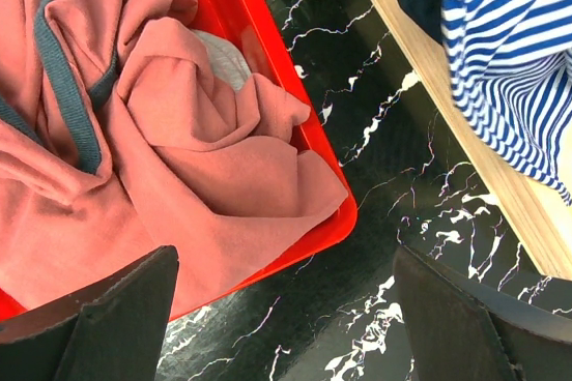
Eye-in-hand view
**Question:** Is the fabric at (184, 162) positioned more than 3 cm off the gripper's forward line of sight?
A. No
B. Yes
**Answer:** B. Yes

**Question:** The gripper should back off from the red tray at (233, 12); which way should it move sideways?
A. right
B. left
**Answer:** A. right

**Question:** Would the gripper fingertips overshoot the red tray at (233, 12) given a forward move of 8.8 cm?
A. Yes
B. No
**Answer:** B. No

